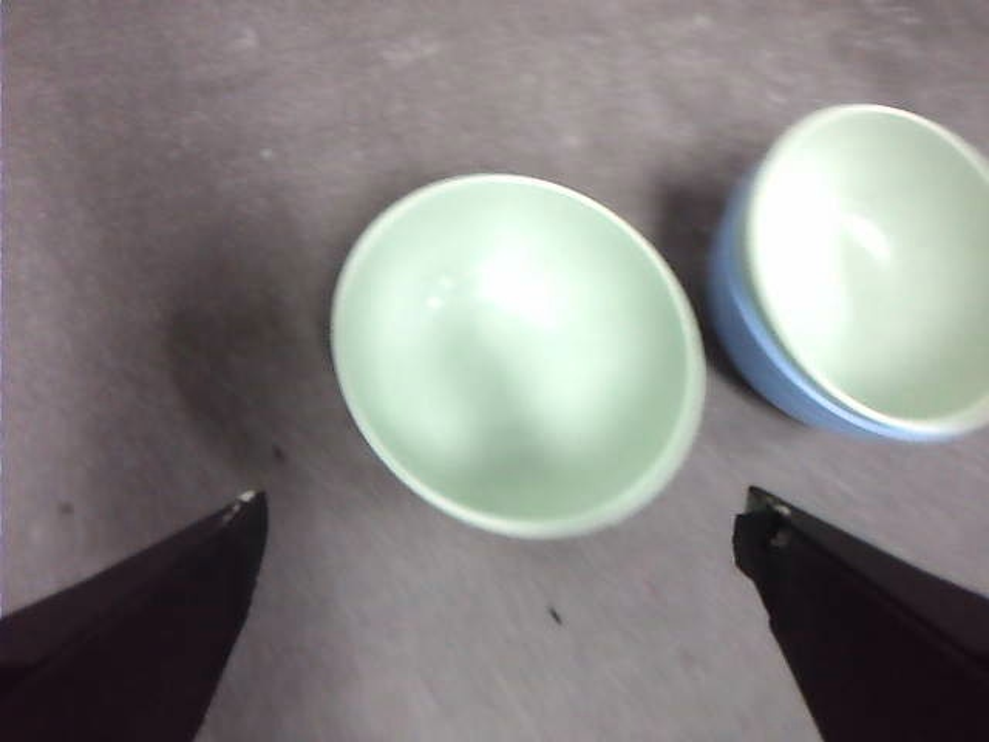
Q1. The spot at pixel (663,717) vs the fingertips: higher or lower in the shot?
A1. Lower

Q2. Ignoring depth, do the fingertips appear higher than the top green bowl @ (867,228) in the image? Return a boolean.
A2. False

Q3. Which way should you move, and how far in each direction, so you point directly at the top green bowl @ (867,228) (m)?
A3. 0.182 to the right, then 0.015 up

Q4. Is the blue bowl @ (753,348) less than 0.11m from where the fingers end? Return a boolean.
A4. False

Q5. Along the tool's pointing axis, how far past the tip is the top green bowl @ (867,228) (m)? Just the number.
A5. 0.242

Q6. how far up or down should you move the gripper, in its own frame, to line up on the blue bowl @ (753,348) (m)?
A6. 0.021 down

